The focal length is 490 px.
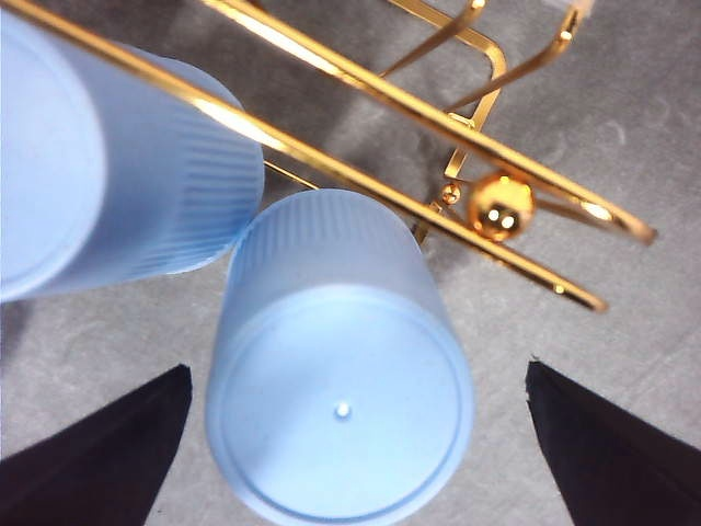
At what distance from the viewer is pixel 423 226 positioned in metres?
0.236

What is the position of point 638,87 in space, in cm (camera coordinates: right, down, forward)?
(12.4, -7.7, 22.0)

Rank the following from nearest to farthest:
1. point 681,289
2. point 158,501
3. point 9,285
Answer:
point 9,285, point 681,289, point 158,501

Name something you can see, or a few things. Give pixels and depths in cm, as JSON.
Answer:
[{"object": "cup", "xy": [341, 407], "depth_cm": 10.1}]

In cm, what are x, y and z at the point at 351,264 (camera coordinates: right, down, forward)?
(-0.2, 0.1, 10.8)

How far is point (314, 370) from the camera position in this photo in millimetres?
99

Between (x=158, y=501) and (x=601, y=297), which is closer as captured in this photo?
(x=601, y=297)

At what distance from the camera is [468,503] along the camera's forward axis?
275 millimetres

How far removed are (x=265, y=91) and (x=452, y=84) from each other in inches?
3.31

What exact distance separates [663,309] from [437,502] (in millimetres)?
156

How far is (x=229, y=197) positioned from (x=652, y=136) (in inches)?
7.50

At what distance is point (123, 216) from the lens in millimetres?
101

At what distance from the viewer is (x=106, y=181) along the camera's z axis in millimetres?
93

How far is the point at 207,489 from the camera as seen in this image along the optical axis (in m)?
0.275

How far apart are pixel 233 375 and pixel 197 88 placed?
0.284ft

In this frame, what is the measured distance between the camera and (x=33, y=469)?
7.7cm

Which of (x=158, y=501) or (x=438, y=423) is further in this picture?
(x=158, y=501)

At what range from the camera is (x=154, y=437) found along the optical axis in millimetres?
104
